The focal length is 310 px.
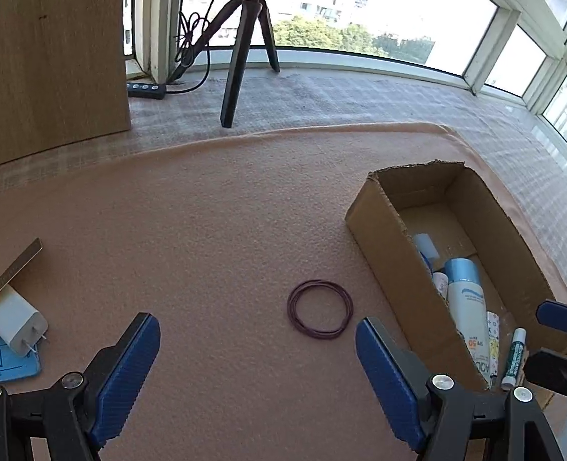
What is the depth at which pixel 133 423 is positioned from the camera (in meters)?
0.152

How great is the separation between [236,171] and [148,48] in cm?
23.7

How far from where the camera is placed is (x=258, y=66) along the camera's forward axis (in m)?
0.458

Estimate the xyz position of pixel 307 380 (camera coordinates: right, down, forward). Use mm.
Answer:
(18, 106, 199)

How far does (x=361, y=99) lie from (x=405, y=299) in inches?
14.69

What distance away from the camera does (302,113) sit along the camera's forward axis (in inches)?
15.70

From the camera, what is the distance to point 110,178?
10.15 inches

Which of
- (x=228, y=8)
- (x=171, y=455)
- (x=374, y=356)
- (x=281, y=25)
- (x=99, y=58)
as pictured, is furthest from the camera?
(x=281, y=25)

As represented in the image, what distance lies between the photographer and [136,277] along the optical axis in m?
0.212

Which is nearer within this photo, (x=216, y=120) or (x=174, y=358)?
(x=174, y=358)

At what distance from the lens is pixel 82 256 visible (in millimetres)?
208

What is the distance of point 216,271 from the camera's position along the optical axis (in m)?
0.232

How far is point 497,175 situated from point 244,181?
0.477m

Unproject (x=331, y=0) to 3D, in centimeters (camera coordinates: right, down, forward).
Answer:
(9.6, -41.6, 44.2)

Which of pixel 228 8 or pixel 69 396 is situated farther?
pixel 228 8

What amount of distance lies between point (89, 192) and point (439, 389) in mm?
293

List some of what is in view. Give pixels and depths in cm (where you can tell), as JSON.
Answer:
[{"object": "nail file", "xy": [5, 280], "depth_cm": 15.9}, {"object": "white charger plug", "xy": [14, 320], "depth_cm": 13.9}, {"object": "brown rubber bands", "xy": [321, 309]}]

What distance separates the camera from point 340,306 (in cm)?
24.0
